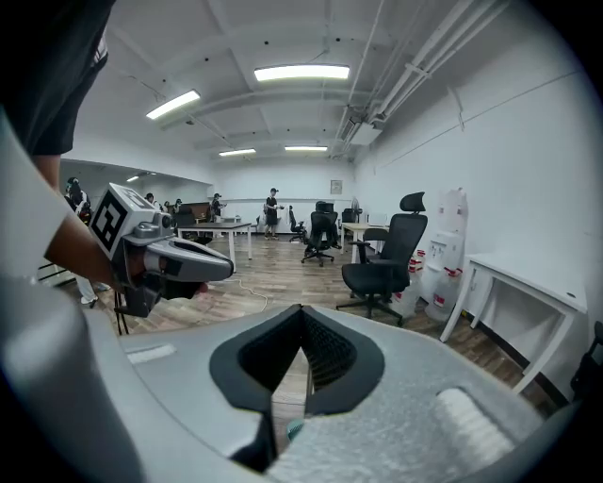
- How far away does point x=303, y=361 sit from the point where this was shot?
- It's about 32 inches away.
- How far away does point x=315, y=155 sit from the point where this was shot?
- It's about 184 inches away.
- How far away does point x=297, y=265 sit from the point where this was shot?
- It's about 102 inches away.
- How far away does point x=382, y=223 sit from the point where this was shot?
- It's about 98 inches away.
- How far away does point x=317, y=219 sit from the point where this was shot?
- It's about 95 inches away.
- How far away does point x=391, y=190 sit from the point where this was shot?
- It's about 101 inches away.
